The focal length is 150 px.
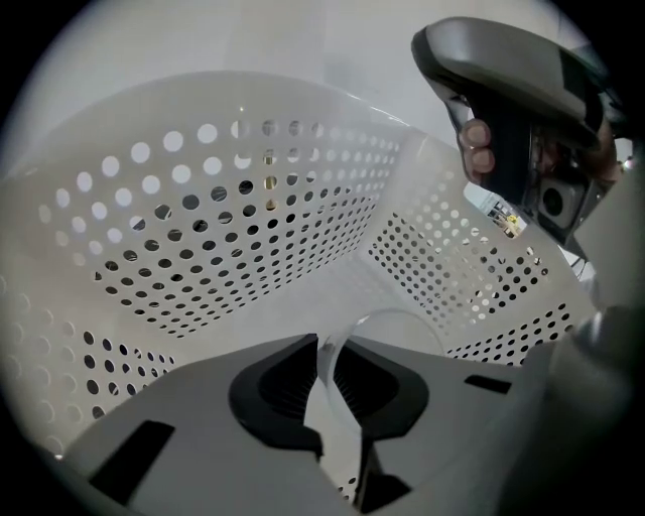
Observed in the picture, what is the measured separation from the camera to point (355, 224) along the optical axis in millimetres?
181

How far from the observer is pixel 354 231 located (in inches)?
7.55

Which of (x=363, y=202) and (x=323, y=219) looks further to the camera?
(x=363, y=202)

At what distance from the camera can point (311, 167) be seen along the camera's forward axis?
0.093 m

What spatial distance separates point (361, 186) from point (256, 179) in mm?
102

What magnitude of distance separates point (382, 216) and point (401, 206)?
30mm

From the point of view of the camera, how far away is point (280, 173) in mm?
82

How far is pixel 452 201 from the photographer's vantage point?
0.130 meters

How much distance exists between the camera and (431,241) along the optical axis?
16.4 cm

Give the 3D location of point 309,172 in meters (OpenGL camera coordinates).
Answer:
(-0.009, 0.057, -0.094)

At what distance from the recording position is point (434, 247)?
0.535 feet

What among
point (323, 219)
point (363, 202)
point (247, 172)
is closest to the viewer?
point (247, 172)

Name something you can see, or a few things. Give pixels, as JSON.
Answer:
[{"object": "white perforated basket", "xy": [201, 242]}, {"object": "clear plastic cup", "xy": [375, 316]}]

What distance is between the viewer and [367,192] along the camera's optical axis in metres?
0.154

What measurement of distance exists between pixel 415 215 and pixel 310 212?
132 millimetres

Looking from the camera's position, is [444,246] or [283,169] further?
[444,246]

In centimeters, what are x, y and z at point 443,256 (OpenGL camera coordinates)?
(14.7, 0.2, -15.8)

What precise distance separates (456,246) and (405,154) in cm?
11.9
